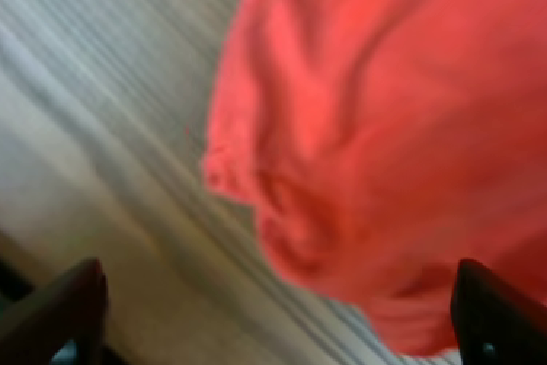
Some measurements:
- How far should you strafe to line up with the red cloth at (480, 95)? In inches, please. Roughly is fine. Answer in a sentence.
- That's 4 inches right.
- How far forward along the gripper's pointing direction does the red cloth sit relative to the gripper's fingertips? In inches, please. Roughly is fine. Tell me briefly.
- 5 inches or so.
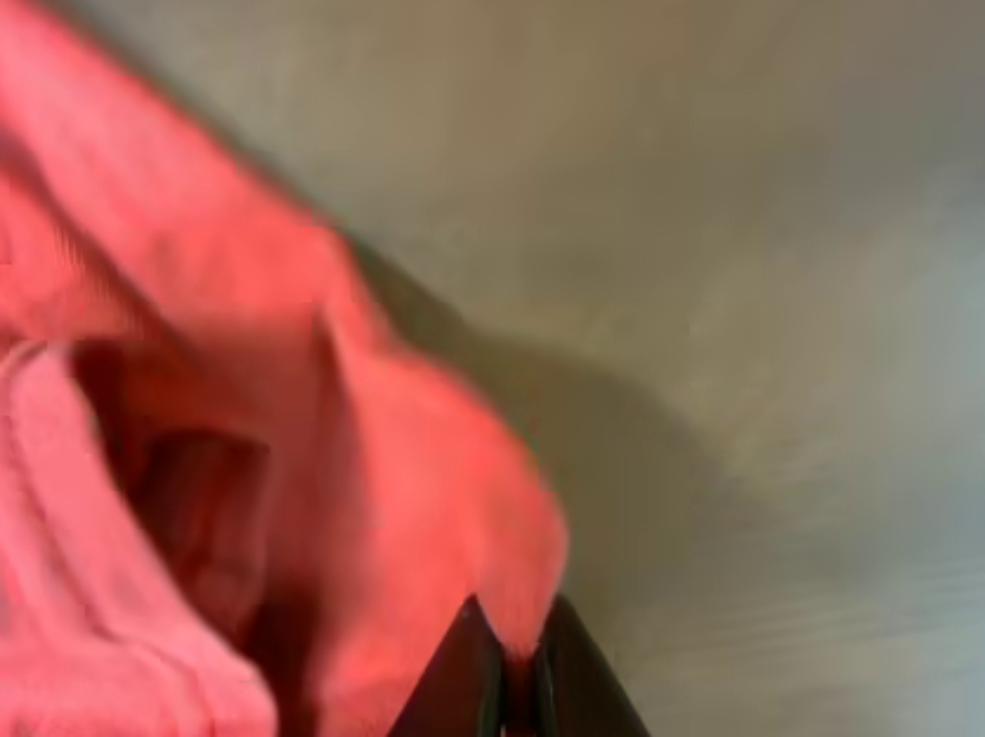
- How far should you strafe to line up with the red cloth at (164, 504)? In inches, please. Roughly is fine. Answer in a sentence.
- That's 2 inches left.
